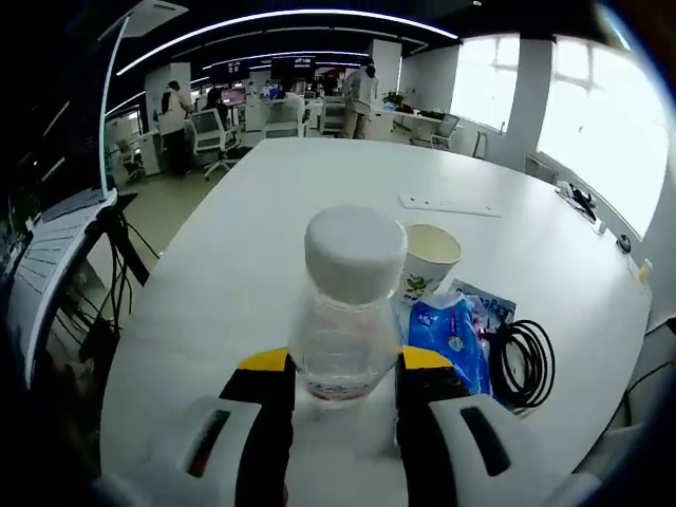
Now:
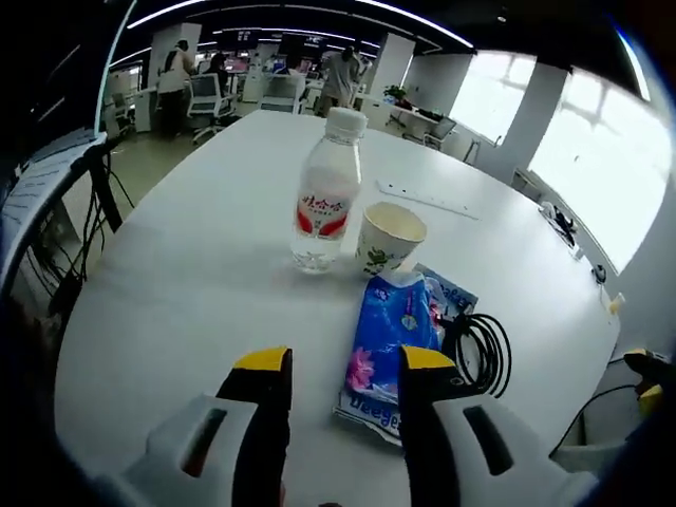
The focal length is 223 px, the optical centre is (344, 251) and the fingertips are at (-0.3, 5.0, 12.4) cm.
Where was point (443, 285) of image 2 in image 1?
[482, 298]
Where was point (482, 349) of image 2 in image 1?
[525, 353]
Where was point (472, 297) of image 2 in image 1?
[510, 303]
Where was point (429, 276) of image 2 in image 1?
[468, 293]
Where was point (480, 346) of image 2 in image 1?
[523, 352]
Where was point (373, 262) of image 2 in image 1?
[413, 288]
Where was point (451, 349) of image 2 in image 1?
[497, 361]
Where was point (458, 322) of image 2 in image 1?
[501, 332]
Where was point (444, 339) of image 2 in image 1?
[489, 352]
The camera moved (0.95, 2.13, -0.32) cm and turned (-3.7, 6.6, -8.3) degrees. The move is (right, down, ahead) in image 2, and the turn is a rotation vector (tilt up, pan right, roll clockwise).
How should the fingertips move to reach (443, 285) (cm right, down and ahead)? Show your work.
Match in image 1: (482, 298)
Lens distortion: too large to triangulate
Estimated depth ~ 26.2 cm
Right of the camera ~ 12.5 cm
Down from the camera ~ 4.4 cm
From the fingertips = (right, down, depth) - fingertips = (12.5, 4.4, 26.2) - (-0.3, 5.0, 12.4) = (12.8, -0.6, 13.8) cm
Is that point where the fingertips would close? no
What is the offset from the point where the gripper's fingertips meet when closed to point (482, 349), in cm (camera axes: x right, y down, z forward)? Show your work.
Match in image 1: (525, 353)
Lens distortion: too large to triangulate
Estimated depth ~ 22.1 cm
Right of the camera ~ 17.2 cm
Down from the camera ~ 12.3 cm
From the fingertips = (right, down, depth) - fingertips = (17.2, 12.3, 22.1) - (-0.3, 5.0, 12.4) = (17.5, 7.3, 9.7) cm
Is that point where the fingertips would close? no
